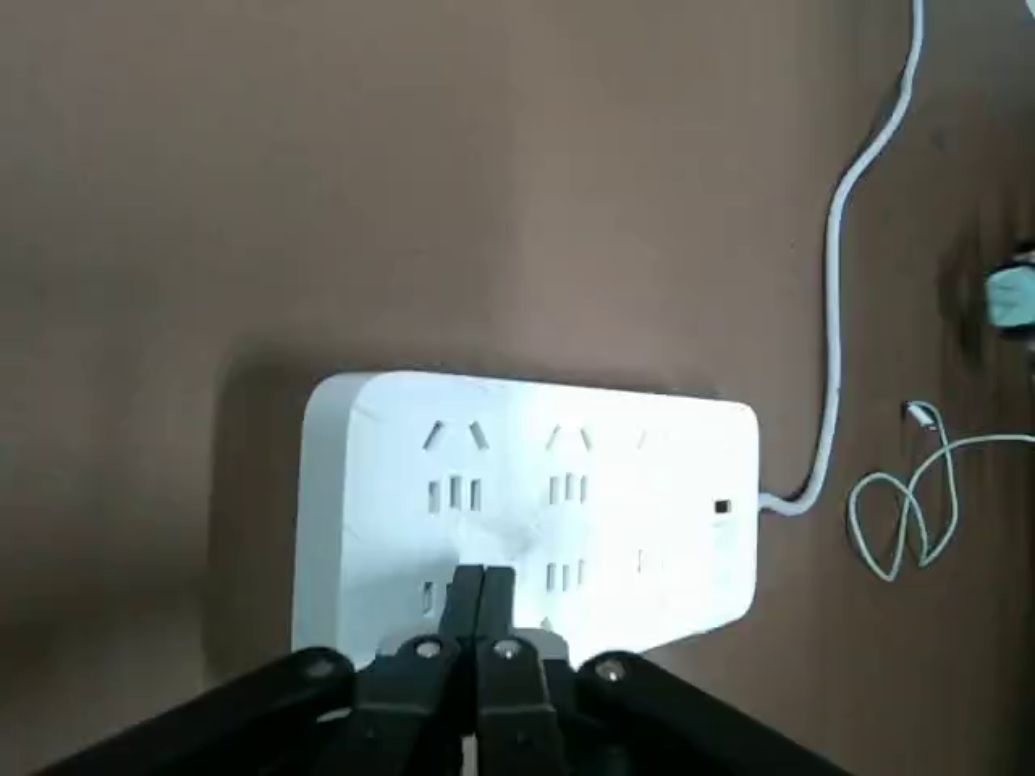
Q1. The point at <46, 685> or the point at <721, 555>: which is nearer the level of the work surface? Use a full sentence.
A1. The one that's lower is the point at <46, 685>.

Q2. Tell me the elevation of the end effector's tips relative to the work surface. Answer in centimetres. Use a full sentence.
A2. The tool tip's height over the work surface is 3.5 cm.

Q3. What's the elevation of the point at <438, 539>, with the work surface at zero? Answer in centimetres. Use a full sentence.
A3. Relative to the work surface, the height of the point at <438, 539> is 3.0 cm.

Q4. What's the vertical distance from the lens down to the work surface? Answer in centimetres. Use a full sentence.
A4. The lens's height over the work surface is 15.8 cm.

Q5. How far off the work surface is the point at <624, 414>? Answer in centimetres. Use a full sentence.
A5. Measured up from the work surface, the point at <624, 414> is at 3.1 cm.

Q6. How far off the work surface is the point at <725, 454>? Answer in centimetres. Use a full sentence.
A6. Relative to the work surface, the height of the point at <725, 454> is 3.1 cm.

